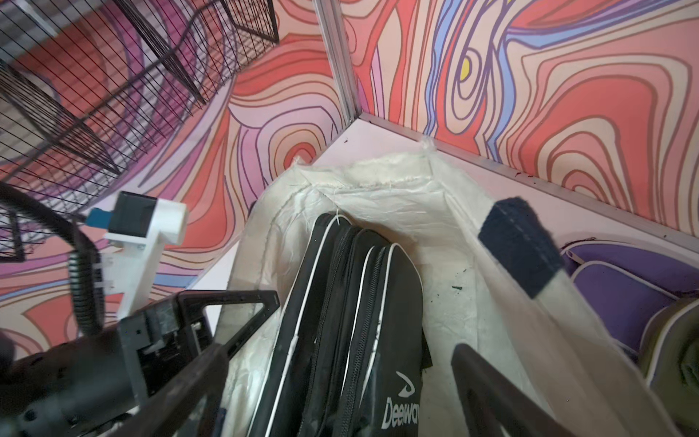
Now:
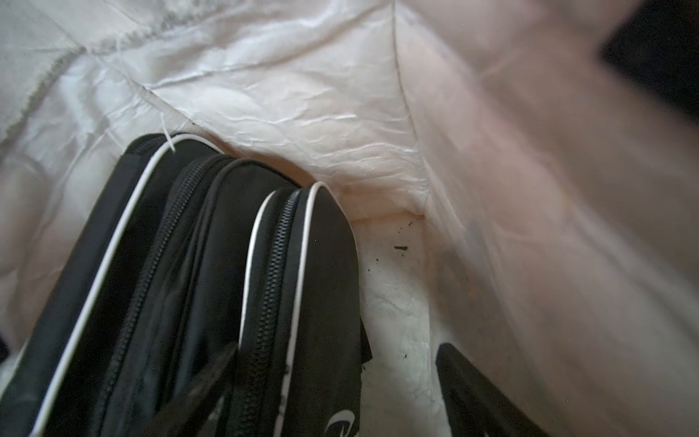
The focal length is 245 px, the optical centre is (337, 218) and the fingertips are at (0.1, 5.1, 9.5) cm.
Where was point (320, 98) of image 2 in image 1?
[409, 205]
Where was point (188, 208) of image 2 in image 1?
[344, 253]
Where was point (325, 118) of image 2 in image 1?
[409, 212]
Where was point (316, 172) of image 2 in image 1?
[400, 233]
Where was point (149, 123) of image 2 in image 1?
[320, 208]
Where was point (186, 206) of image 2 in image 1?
[343, 252]
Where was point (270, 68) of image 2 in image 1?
[389, 196]
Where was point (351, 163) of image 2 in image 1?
[421, 230]
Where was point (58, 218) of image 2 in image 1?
[283, 250]
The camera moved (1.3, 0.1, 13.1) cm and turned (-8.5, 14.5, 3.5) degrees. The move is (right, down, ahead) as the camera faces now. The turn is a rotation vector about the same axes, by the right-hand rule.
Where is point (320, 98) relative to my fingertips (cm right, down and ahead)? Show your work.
Match in image 1: (409, 205)
Lens distortion: small
With the camera's turn undone = (409, 205) rotated by (8.5, -14.5, -3.5) degrees = (344, 167)
Shift in y = 167 − 98 = 69 px
Pixels from centre = 167 − 218 = -51 px
Depth = (focal length × move down − pixels from centre × move ahead) ÷ shift = (245 × 0.1 − (-51) × 13.1) ÷ 69 = (24.5 − (-668.1)) ÷ 69 = 692.6 ÷ 69 = 10.0 cm
Right of the camera ≈ -0.7 cm
Down from the camera ≈ -4.6 cm
Offset = (right, down, depth) − fingertips = (-0.7, -4.6, 10.0) − (0.1, 5.1, 9.5) = (-0.8, -9.7, 0.5) cm
Between the fingers? no
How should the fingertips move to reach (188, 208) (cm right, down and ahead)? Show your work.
Match in image 1: (344, 253)
Lens distortion: small
With the camera's turn undone = (344, 253) rotated by (8.5, -14.5, -3.5) degrees = (282, 218)
Shift in x = 282 − 188 = 94 px
Pixels from centre = 282 − 337 = -55 px
Depth = (focal length × move right − pixels from centre × move ahead) ÷ shift = (245 × 1.3 − (-55) × 13.1) ÷ 94 = (318.5 − (-720.5)) ÷ 94 = 1039 ÷ 94 = 11.1 cm
Right of the camera = (x − centre x) × depth ÷ focal length = (188 − 337) × 11.1 ÷ 245 = -6.8 cm
Down from the camera = (y − centre y) × depth ÷ focal length = (208 − 218) × 11.1 ÷ 245 = -0.5 cm
Offset = (right, down, depth) − fingertips = (-6.8, -0.5, 11.1) − (0.1, 5.1, 9.5) = (-6.9, -5.6, 1.6) cm
Between the fingers? no
